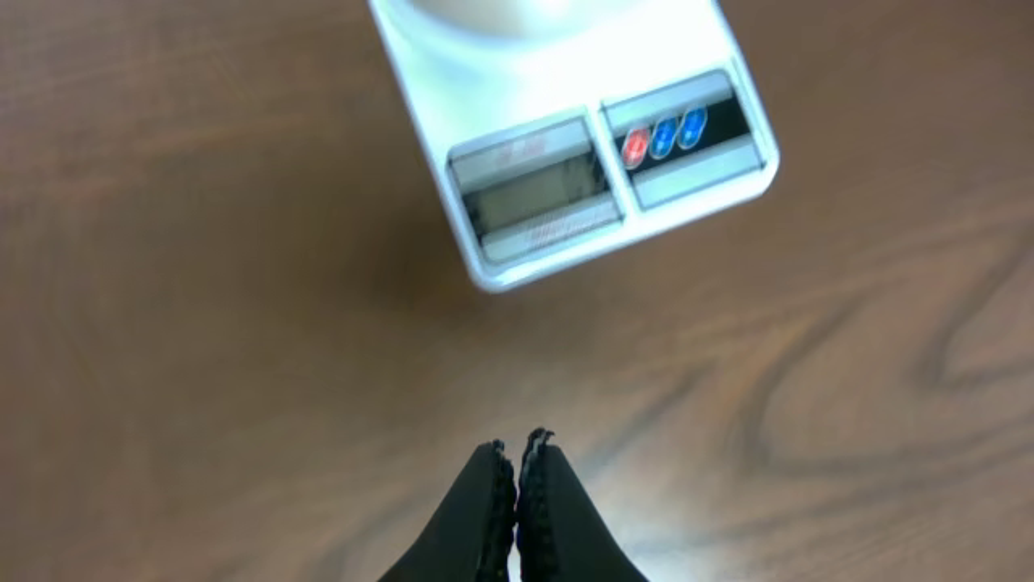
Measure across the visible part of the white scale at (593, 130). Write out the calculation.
True span: about 15.5 cm
Edges: (425, 150), (732, 37)
Span in the image = sqrt((732 - 425)^2 + (150 - 37)^2) = 327 px
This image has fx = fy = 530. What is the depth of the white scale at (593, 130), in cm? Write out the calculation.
Depth = focal length * true span / span in the image = 530 * 15.5 / 327 = 25.1 cm
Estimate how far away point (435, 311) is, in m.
0.240
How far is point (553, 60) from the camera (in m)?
0.239
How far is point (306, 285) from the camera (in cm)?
24.0
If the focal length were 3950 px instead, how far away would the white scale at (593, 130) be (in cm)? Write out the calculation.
Depth = focal length * true span / span in the image = 3950 * 15.5 / 327 = 187.2 cm
